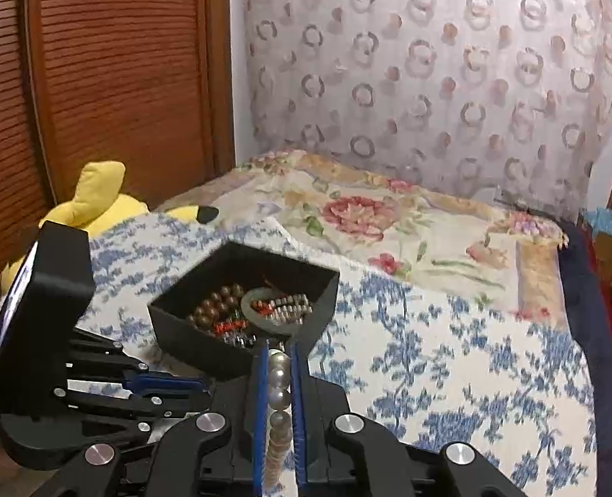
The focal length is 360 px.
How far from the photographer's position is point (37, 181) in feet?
2.53

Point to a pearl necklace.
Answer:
(279, 396)

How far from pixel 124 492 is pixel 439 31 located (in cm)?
214.7

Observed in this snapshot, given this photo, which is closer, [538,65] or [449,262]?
[449,262]

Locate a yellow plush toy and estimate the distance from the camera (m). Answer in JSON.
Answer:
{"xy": [102, 205], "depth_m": 0.690}

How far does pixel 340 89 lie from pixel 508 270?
59.94 inches

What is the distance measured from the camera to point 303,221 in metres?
1.13

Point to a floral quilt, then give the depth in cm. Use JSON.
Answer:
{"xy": [397, 228], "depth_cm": 113.8}

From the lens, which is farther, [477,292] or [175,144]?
[175,144]

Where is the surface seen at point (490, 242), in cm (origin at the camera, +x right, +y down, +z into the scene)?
(61.5, -2.6, 107.9)

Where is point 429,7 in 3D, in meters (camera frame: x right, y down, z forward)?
(0.704, -1.329, 1.561)

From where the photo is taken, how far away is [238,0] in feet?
6.24

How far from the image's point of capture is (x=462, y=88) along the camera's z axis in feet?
5.64

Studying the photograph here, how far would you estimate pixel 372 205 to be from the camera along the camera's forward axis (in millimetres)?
1269

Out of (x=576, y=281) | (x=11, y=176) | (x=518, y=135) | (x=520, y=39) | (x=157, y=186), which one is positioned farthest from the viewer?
(x=518, y=135)

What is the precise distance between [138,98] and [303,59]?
1.32 m

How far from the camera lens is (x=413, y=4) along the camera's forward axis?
5.214ft

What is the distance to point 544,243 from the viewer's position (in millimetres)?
1058

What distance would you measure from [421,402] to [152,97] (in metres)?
1.19

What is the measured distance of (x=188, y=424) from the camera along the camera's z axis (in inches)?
2.92
